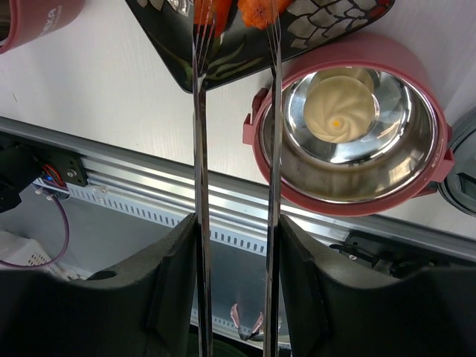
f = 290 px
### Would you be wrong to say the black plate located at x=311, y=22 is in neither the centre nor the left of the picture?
no

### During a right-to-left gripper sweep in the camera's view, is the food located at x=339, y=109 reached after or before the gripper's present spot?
before

